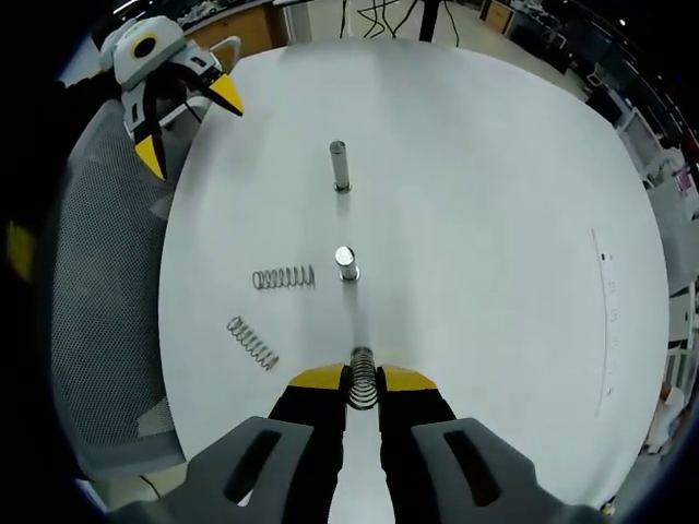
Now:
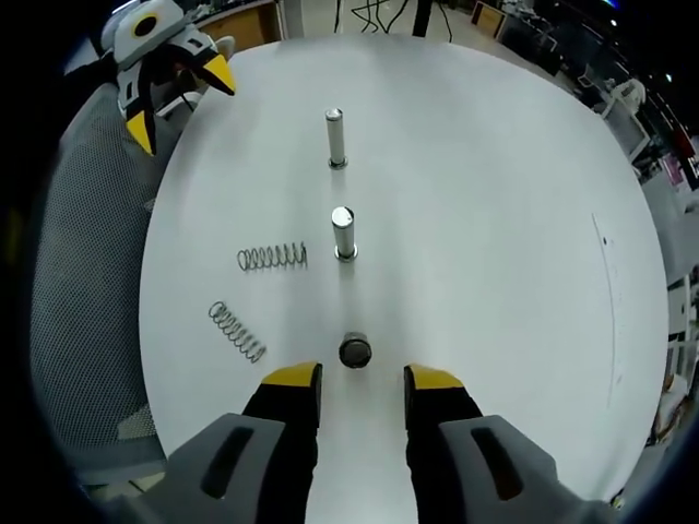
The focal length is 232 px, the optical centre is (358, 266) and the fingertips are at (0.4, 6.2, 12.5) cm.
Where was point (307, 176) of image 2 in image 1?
[314, 198]
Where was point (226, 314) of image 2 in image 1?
[243, 328]
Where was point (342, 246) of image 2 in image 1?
[345, 272]
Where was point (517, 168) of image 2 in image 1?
[516, 185]
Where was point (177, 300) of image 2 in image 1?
[196, 314]
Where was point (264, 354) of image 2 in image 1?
[277, 362]
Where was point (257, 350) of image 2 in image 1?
[271, 359]
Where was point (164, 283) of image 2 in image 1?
[182, 297]
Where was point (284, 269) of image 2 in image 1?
[294, 289]
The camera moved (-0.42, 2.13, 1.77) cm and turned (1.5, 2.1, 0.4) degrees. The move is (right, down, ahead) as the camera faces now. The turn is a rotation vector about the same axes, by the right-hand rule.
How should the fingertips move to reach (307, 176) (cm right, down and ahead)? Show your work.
In image 1: (314, 198)
Lens distortion: too large to triangulate
Depth ≈ 18.6 cm
Right of the camera ≈ -4.4 cm
Down from the camera ≈ -7.8 cm
From the fingertips = (right, down, depth) - fingertips = (-4.4, -7.8, 18.6) - (0.4, 6.2, 12.5) = (-4.8, -14.0, 6.1) cm
Would the fingertips close on that exact spot? no
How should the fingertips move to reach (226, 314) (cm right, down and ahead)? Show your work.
In image 1: (243, 328)
Lens distortion: too large to triangulate
Depth ≈ 15.5 cm
Right of the camera ≈ -10.1 cm
Down from the camera ≈ 3.7 cm
From the fingertips = (right, down, depth) - fingertips = (-10.1, 3.7, 15.5) - (0.4, 6.2, 12.5) = (-10.5, -2.5, 3.0) cm
Would the fingertips close on that exact spot? no
